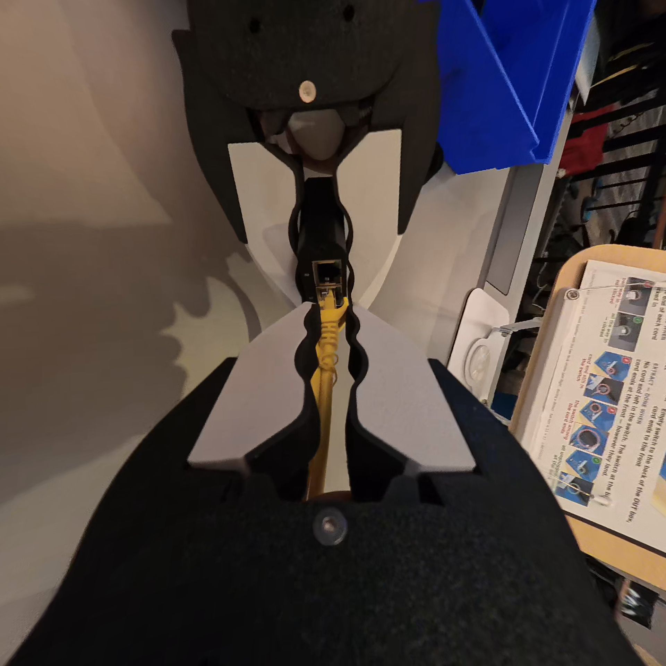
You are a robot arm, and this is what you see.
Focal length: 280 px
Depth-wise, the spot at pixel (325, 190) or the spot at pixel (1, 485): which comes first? spot at pixel (325, 190)
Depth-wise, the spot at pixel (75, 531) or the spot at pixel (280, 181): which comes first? spot at pixel (280, 181)
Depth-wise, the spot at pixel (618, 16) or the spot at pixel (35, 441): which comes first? spot at pixel (35, 441)
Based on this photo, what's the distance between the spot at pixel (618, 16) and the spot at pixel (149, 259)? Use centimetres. 137.5
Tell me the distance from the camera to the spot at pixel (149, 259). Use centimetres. 18.9
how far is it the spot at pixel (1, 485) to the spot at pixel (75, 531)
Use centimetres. 5.5
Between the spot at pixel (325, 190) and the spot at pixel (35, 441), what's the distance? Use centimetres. 22.5
